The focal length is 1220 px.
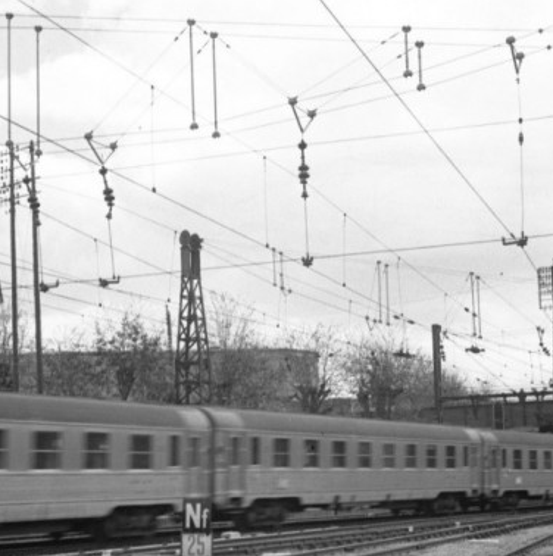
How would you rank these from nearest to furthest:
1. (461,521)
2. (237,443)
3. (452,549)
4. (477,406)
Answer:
1. (452,549)
2. (237,443)
3. (461,521)
4. (477,406)

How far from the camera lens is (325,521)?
35.3 m

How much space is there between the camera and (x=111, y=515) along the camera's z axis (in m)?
24.0

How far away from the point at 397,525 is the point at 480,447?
10.00 meters

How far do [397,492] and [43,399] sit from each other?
49.6ft

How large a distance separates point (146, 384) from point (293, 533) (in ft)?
127

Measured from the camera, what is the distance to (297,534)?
26977mm

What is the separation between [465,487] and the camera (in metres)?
39.0

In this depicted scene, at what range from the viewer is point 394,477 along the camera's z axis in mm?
34573

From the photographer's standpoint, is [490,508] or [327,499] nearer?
[327,499]

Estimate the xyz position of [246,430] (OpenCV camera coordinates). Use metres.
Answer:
(-0.71, 3.57, 28.52)

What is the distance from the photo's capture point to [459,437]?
38825mm

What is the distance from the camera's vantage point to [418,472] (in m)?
36.1

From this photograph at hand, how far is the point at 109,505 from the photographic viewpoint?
23.8 m

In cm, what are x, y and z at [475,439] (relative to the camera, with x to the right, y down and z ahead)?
(656, 531, 3997)

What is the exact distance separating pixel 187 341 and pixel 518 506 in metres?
20.1

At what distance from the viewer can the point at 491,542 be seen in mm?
25551

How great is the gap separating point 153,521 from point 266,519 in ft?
15.7

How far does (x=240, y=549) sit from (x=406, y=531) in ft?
22.1

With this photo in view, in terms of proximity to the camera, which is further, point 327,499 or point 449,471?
point 449,471

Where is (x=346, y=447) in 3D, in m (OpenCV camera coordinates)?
(1.86, 4.53, 32.33)

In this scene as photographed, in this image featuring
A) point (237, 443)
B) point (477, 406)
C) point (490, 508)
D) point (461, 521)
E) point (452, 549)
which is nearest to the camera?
point (452, 549)

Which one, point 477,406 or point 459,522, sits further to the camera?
point 477,406
